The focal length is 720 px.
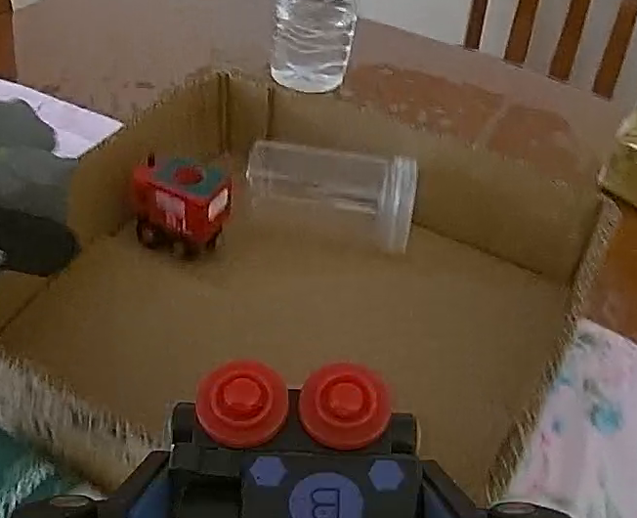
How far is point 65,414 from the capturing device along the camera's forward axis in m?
0.243

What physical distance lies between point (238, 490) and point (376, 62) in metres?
0.541

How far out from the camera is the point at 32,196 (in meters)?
0.206

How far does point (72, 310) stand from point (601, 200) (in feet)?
0.913

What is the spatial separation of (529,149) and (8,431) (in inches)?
16.41

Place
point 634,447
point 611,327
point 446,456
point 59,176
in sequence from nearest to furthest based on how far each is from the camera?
1. point 59,176
2. point 446,456
3. point 634,447
4. point 611,327

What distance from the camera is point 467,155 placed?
391mm

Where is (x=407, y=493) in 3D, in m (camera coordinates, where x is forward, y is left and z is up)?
(0.120, -0.015, -0.040)

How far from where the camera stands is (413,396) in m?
0.331

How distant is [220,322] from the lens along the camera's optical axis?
0.356m

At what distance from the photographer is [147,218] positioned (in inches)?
14.96

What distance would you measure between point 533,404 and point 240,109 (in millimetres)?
264

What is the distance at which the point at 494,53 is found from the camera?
1.228m

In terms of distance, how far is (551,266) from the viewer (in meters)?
0.399

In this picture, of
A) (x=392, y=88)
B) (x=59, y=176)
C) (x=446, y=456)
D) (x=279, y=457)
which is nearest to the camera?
(x=279, y=457)

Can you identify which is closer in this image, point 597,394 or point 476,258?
point 597,394

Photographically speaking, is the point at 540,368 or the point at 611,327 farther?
the point at 611,327

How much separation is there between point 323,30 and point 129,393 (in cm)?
32.8

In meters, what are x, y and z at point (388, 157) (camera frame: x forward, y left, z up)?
(0.382, -0.037, 0.053)

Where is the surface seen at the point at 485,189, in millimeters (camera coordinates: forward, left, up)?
(395, -92, 39)

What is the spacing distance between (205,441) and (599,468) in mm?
258

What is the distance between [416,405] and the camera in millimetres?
326

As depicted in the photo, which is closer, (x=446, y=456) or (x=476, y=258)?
(x=446, y=456)
